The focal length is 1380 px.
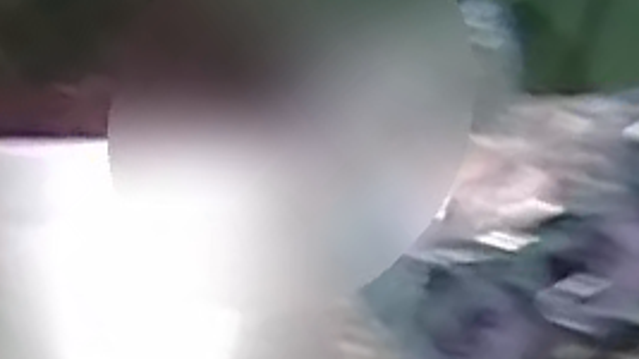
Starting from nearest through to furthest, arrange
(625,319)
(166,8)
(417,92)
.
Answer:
1. (625,319)
2. (417,92)
3. (166,8)

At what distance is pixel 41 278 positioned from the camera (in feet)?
3.17

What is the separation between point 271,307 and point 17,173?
0.688 ft

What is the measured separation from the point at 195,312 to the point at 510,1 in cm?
60.2

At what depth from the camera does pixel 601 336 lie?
689 mm

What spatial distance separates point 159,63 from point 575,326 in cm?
80.4

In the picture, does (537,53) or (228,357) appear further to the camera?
(537,53)

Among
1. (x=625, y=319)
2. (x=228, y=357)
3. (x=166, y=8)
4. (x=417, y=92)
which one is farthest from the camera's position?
(x=166, y=8)

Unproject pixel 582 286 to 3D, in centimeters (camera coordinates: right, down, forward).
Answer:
(13.4, 5.4, 69.3)

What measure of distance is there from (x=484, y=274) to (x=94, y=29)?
76.3cm

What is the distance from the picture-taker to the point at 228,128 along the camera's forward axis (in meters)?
1.44

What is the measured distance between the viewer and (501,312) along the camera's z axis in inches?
27.92

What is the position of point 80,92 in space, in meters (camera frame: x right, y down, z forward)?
(-0.244, -0.089, 1.432)

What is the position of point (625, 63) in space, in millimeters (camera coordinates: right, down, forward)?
(302, -115, 1343)

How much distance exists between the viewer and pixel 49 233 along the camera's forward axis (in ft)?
3.21

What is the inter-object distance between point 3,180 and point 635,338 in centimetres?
49.4

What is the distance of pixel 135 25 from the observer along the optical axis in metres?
1.39

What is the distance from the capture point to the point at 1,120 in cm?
143.6

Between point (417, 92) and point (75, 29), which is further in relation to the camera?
point (75, 29)

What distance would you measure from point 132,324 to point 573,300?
1.211 ft

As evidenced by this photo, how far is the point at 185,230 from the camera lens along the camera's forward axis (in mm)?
967

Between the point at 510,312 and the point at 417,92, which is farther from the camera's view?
the point at 417,92

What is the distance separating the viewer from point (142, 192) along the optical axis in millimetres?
982
